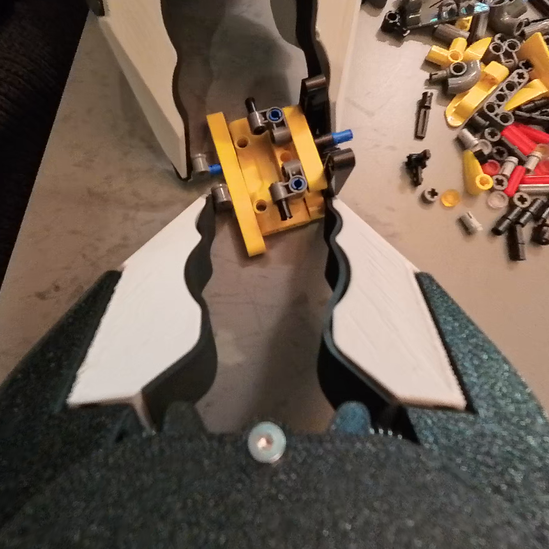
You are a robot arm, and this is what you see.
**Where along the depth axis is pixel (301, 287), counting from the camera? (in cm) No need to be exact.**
Roughly 15cm.

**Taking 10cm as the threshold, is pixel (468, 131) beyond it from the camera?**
Yes.

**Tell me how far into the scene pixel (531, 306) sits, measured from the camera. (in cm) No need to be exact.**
Roughly 15cm.

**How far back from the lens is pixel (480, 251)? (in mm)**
Roughly 152mm.

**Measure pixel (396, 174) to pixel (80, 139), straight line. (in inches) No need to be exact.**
Roughly 6in.

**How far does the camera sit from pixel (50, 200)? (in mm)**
Roughly 152mm.

